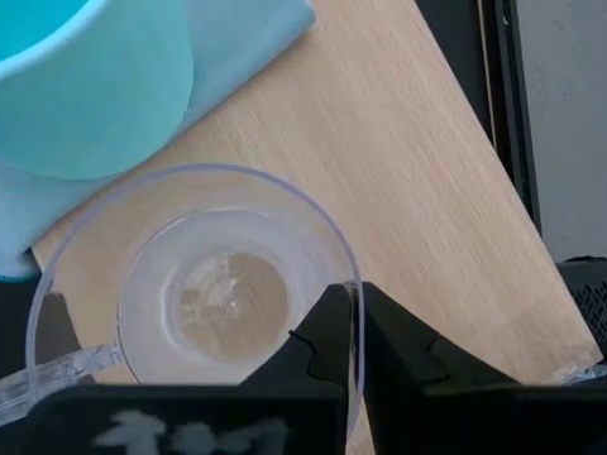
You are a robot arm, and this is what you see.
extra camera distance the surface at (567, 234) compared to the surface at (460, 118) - 112 cm
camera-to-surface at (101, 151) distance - 13 cm
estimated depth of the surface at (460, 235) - 17 cm
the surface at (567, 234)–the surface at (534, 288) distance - 136 cm
